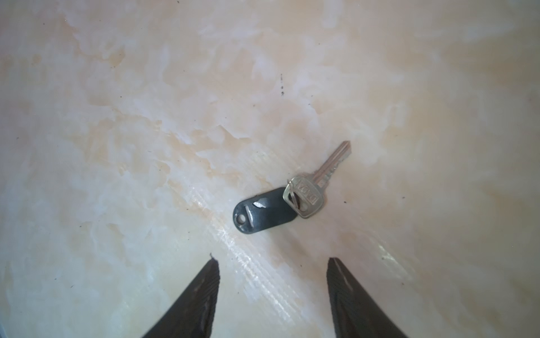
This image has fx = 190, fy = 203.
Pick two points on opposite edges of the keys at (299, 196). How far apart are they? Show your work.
Real size: about 2.5 cm
Edge pixels: (290, 180), (311, 215)
Size in pixels = sqrt((311 - 290)^2 + (215 - 180)^2) = 41 px
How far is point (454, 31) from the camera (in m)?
0.111
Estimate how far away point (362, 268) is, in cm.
11.6
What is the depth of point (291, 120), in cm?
13.1
